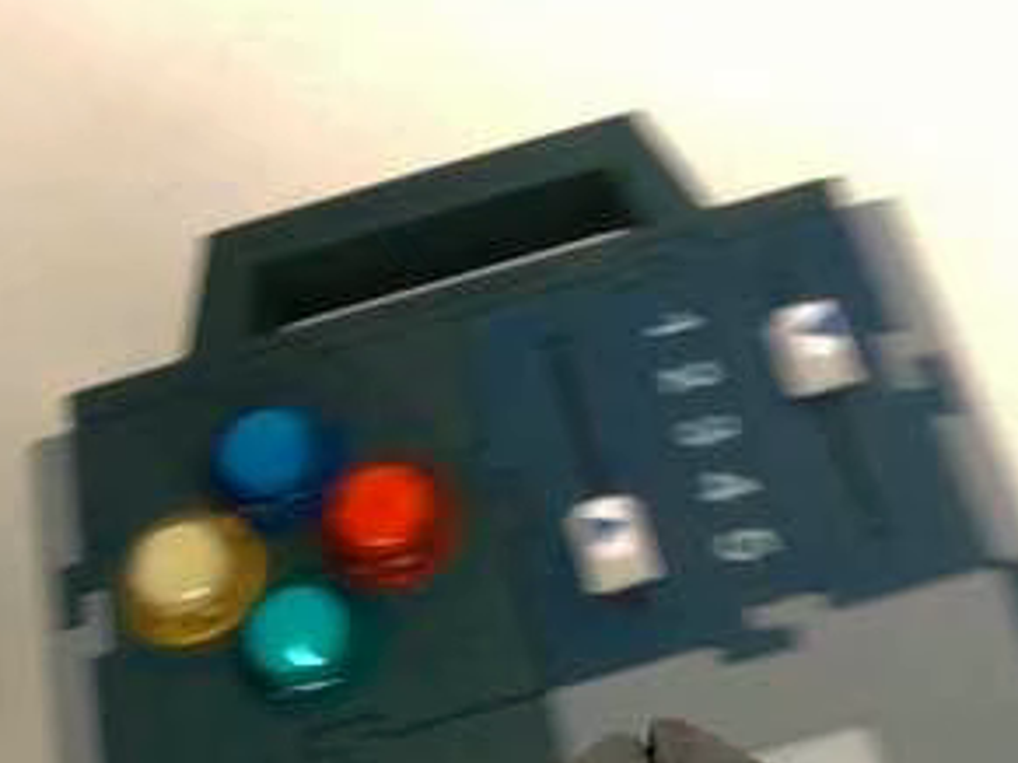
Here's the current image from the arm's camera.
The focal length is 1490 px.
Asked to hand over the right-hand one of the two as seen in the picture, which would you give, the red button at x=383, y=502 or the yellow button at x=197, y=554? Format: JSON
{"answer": "the red button"}
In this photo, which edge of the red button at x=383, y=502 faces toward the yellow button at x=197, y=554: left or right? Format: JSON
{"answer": "left"}
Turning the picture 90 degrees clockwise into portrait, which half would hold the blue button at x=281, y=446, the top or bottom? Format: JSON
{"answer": "top"}
